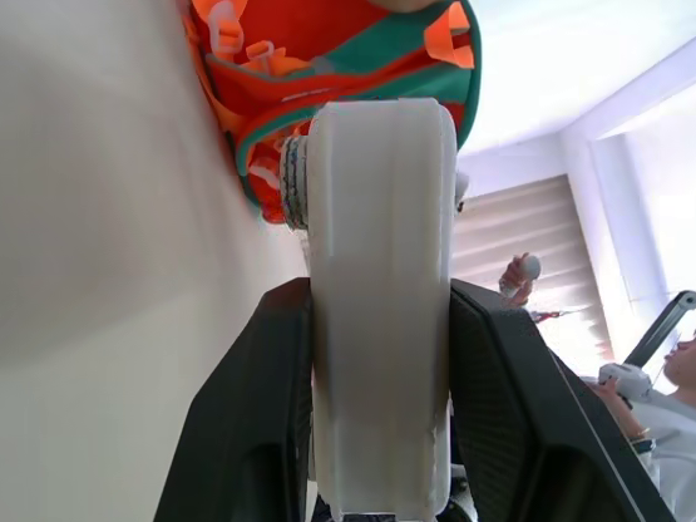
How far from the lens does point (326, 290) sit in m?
0.085

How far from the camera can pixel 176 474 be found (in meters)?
0.060

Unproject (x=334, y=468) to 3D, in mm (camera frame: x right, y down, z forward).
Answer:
(-3, 40, 94)

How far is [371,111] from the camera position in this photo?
0.279 ft

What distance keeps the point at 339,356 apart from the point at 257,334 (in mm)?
20

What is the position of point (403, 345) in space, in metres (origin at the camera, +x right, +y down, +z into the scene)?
(0.009, 0.014, 0.085)

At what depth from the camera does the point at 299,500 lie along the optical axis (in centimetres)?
6.7

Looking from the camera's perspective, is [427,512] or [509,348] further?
[427,512]

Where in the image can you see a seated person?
[690,420]

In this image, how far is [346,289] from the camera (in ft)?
0.278

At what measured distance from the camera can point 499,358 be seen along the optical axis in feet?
0.219

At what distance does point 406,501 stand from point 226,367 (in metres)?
0.051

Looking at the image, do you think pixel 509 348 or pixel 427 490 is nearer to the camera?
pixel 509 348

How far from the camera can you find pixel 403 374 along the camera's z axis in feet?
0.281

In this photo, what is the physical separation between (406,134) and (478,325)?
1.33 inches

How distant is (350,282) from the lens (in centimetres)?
8.4
